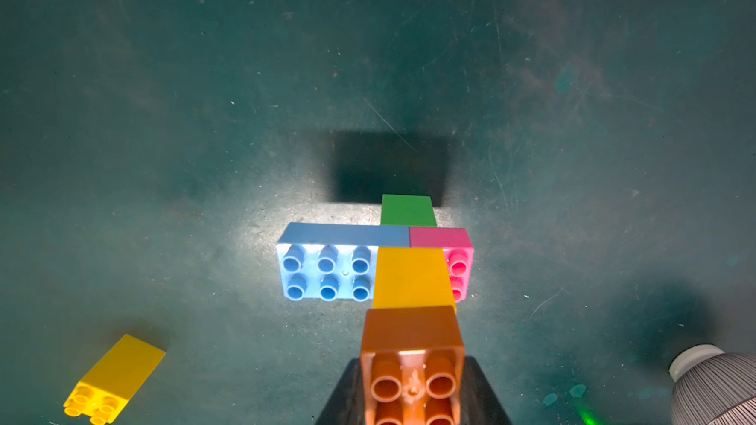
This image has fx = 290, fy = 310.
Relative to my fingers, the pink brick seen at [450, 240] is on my right.
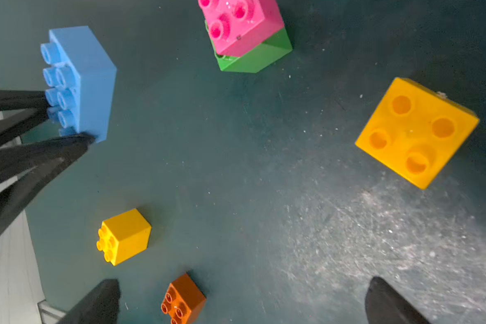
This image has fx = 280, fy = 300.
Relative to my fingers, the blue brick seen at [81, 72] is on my left.
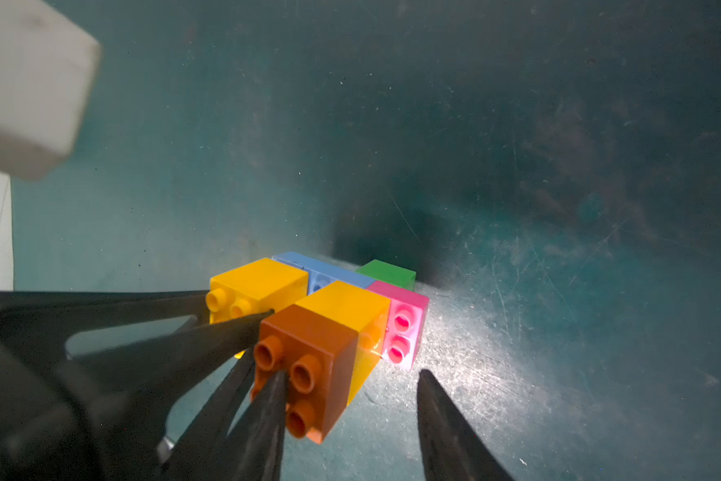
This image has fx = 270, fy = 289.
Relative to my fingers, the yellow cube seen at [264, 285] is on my left.
